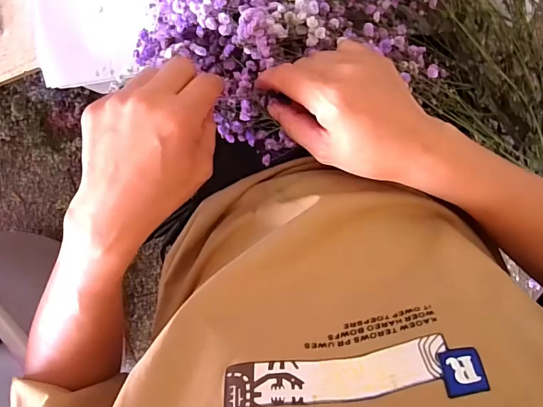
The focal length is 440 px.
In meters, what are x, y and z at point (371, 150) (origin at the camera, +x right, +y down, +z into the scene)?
(0.069, -0.037, 0.296)

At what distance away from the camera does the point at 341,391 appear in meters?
0.208

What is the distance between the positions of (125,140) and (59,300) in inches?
5.45

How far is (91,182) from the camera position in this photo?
10.67 inches

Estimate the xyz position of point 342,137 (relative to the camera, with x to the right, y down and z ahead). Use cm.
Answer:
(4.8, -4.5, 29.4)

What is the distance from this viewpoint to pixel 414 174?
0.301 m

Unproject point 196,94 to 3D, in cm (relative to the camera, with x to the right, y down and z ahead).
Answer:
(-4.9, -7.1, 27.8)

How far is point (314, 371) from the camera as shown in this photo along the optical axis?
22.1 centimetres

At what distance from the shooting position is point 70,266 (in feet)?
0.953

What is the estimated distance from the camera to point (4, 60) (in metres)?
0.439

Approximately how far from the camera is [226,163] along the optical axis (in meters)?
0.410

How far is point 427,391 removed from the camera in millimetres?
193

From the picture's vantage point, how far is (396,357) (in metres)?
0.217

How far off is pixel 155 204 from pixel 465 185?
217mm
